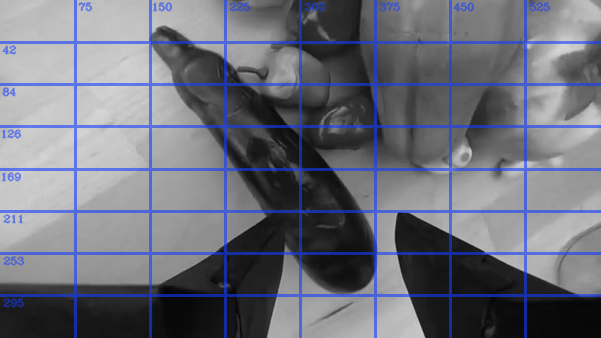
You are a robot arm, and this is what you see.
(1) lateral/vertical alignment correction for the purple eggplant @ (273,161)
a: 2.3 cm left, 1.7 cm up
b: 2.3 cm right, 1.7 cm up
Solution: a: 2.3 cm left, 1.7 cm up
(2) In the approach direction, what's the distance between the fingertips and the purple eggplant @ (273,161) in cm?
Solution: 2.3 cm
